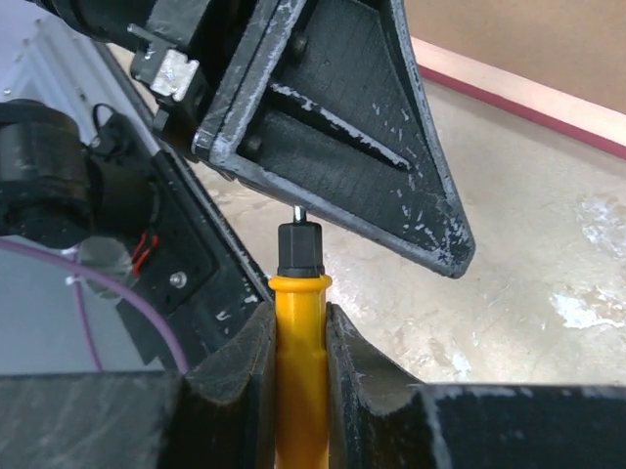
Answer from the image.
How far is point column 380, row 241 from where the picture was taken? 12.5 centimeters
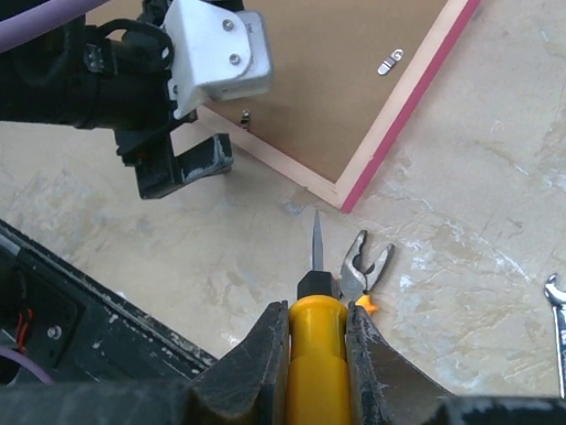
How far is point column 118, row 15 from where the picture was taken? 55.0 centimeters
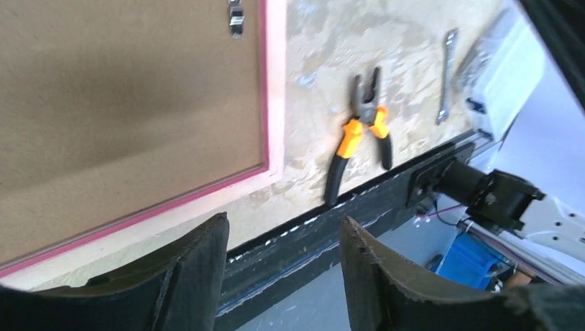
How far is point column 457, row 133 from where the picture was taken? 49.6 centimeters
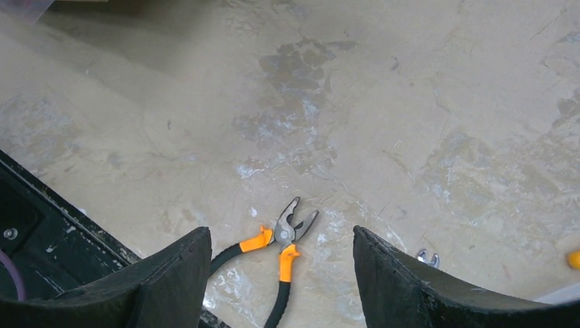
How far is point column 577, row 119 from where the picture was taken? 34.3 centimeters
